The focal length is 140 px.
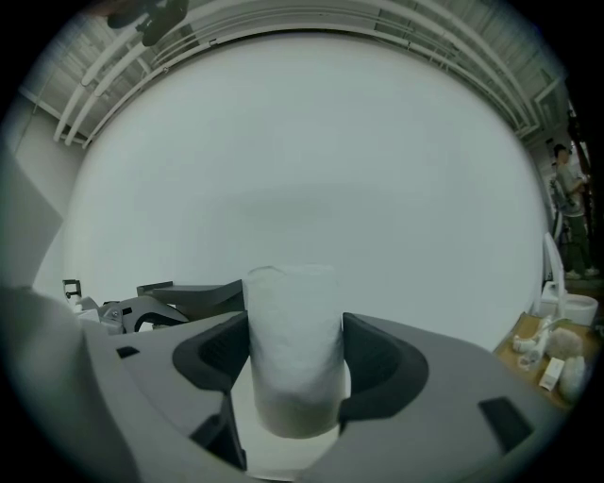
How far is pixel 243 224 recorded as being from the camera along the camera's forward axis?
23.7cm

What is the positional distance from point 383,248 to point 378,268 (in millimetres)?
36

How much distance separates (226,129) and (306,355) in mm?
411

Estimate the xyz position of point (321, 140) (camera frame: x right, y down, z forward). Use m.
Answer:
(0.040, -0.200, 0.246)

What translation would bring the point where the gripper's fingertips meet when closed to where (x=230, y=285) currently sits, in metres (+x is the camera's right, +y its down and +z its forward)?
(-0.099, 0.013, 0.089)

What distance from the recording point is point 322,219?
23.4 cm

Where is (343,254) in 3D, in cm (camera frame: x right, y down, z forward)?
(7.1, 2.2, 23.0)

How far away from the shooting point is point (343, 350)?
80 millimetres

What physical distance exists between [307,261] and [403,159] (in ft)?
0.967

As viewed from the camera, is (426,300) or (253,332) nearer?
(253,332)

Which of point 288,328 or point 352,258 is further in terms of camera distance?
point 352,258

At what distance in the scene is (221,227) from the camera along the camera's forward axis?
237mm

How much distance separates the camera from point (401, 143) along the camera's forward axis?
0.244 metres

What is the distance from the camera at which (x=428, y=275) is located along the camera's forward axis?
9.02 inches

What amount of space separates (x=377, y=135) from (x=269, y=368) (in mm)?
401

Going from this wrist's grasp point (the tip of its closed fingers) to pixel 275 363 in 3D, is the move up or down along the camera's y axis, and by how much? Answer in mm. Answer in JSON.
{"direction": "down", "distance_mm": 21}

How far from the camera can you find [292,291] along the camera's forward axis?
7.9cm

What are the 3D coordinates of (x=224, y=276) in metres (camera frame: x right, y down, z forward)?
(-0.137, 0.063, 0.232)

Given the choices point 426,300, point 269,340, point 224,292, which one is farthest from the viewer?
point 426,300

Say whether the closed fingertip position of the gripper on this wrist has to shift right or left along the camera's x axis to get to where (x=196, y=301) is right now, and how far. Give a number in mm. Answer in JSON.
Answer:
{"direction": "left", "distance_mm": 121}

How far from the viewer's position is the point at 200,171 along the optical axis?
0.248 metres

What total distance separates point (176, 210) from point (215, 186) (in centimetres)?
10.6

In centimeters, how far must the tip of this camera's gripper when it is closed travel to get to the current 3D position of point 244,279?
15.4

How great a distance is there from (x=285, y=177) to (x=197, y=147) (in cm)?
24.0

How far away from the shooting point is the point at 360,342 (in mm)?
65

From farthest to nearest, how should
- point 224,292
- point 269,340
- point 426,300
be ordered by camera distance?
point 426,300
point 224,292
point 269,340

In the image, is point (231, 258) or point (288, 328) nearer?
point (288, 328)
